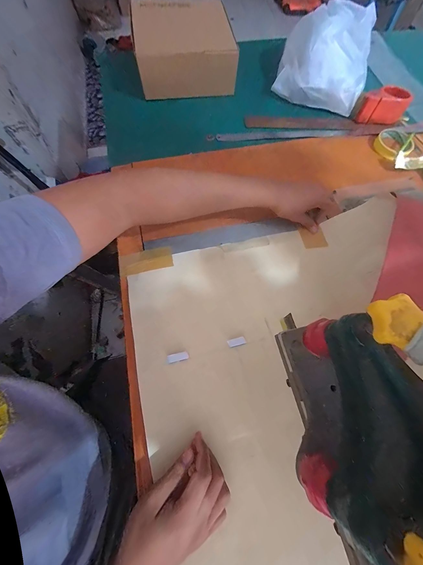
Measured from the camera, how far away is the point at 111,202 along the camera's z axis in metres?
0.291

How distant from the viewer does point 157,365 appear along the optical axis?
1.235ft

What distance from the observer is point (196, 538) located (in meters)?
0.268

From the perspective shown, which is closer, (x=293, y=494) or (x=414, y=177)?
(x=293, y=494)

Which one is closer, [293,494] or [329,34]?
[293,494]

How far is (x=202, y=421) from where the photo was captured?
0.354m

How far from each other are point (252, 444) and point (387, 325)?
0.965 feet

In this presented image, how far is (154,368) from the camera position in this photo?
14.76 inches

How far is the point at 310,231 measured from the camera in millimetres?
466

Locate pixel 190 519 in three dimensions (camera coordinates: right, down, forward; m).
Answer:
(-0.023, 0.259, 0.260)

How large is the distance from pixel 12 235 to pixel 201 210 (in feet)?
0.809

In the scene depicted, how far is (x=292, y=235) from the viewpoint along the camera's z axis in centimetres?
46.9

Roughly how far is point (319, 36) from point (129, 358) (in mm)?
887

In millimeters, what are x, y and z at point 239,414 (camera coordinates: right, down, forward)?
(43, 202, 354)

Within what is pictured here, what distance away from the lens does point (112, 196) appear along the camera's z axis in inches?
11.41

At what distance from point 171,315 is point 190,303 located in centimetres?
3.8

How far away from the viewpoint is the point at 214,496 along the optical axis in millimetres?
283

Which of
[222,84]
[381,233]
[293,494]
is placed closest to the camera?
[293,494]

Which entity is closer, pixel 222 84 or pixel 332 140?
pixel 332 140

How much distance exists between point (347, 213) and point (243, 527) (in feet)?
1.750

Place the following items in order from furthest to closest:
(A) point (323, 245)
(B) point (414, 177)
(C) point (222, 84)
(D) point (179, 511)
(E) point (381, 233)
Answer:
(C) point (222, 84) > (B) point (414, 177) > (A) point (323, 245) > (E) point (381, 233) > (D) point (179, 511)

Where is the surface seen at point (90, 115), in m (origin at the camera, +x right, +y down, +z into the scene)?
(-0.940, -1.306, 1.721)

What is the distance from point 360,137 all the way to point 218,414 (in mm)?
746
